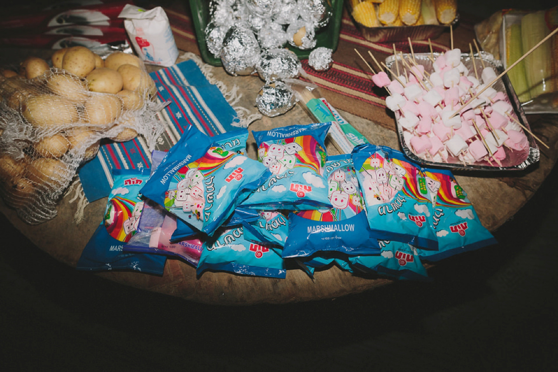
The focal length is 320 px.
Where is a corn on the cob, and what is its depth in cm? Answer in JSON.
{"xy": [538, 55], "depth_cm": 72.2}
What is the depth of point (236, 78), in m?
0.821
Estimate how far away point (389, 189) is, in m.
0.557
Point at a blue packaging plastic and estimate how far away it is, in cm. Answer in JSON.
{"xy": [393, 195], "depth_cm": 55.5}
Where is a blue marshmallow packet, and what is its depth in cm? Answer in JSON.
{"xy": [202, 181], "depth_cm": 52.5}
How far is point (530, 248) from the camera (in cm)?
94.4
